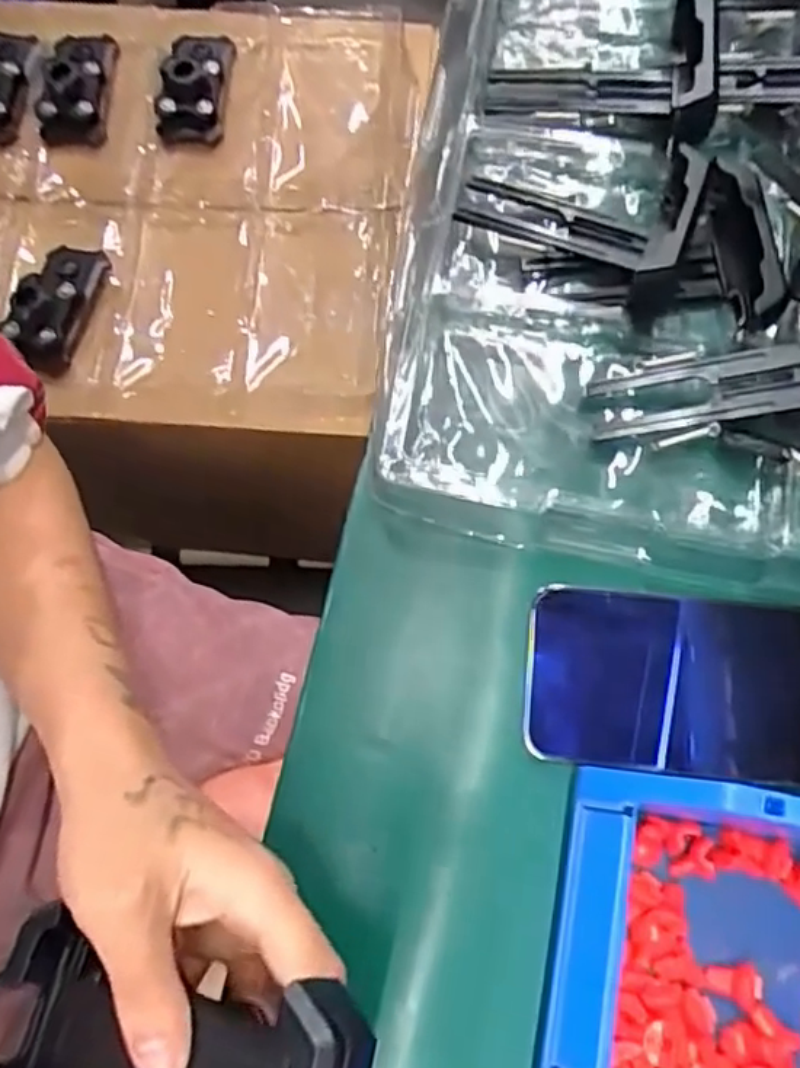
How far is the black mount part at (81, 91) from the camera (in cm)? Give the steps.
Opposite edges: (83, 36), (67, 145)
Physical span ≈ 9.1 cm
Span in pixels = √((83 − 67)² + (145 − 36)²) = 110 px
Focal length ≈ 820 px
Distance from the camera = focal length × physical span / span in pixels = 820 × 9.1 / 110 = 67.8 cm
